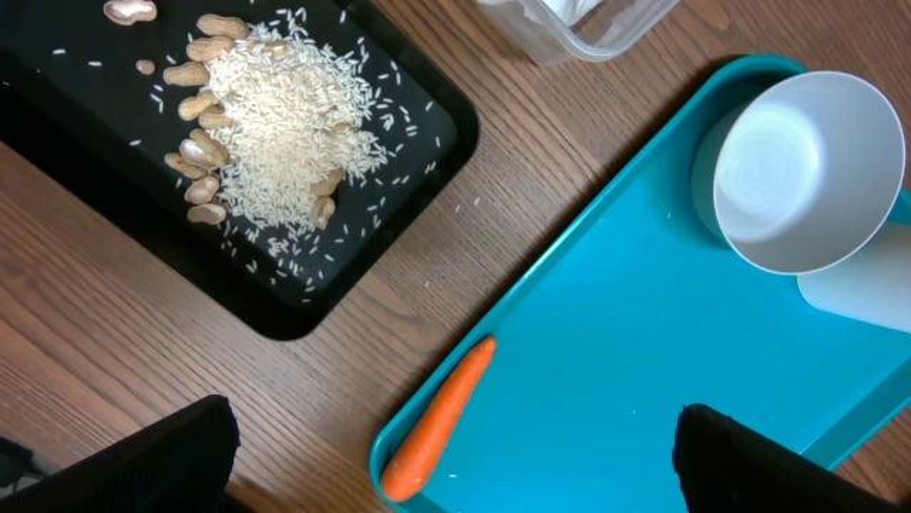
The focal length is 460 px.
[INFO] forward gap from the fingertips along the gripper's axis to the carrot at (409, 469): 6.0 in.
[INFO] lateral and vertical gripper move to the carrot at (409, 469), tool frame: 1.3 in to the left; 7.9 in down.
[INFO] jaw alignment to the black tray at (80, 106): 8.9 in to the left; 1.3 in up.
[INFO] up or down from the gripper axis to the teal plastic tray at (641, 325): Down.
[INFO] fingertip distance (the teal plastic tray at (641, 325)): 11.0 in.
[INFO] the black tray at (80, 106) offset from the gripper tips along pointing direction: 8.5 in.
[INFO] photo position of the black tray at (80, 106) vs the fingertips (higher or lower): Higher.
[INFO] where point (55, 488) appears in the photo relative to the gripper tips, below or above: Below.
